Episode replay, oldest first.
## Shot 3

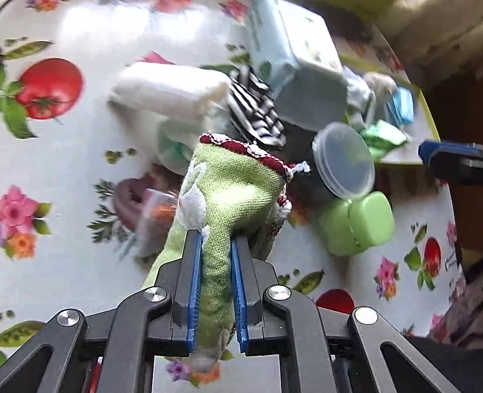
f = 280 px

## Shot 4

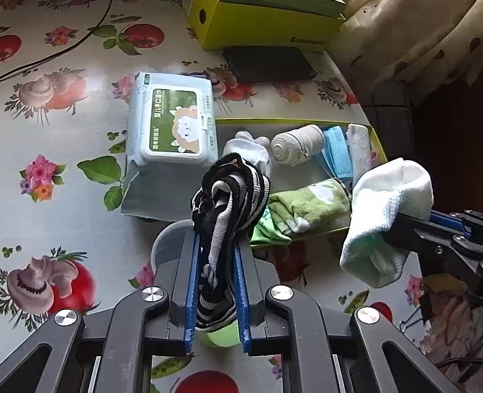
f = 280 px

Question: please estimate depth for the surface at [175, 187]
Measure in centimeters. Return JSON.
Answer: {"estimate_cm": 26.8}

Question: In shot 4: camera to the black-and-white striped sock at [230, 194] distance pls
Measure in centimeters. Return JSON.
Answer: {"estimate_cm": 11.0}

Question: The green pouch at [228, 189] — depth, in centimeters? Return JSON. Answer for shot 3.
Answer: {"estimate_cm": 12.1}

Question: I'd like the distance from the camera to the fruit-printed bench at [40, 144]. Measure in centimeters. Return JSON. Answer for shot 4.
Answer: {"estimate_cm": 27.0}

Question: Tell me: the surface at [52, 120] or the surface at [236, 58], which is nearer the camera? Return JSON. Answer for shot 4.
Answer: {"estimate": "surface at [52, 120]"}

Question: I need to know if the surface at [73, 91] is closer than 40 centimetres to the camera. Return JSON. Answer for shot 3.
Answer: {"estimate": true}

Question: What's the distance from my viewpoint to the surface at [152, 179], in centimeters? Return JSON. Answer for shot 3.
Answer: {"estimate_cm": 22.1}

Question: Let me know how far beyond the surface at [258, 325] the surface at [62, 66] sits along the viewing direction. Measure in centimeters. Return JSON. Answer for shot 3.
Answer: {"estimate_cm": 12.7}

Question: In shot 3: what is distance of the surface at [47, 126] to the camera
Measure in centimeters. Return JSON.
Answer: {"estimate_cm": 18.7}

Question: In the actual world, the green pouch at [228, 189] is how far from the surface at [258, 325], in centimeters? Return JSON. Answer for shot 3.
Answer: {"estimate_cm": 6.1}

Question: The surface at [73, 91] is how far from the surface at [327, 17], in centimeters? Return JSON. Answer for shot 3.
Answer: {"estimate_cm": 43.0}

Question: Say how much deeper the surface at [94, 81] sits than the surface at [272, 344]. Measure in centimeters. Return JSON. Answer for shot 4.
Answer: {"estimate_cm": 25.3}

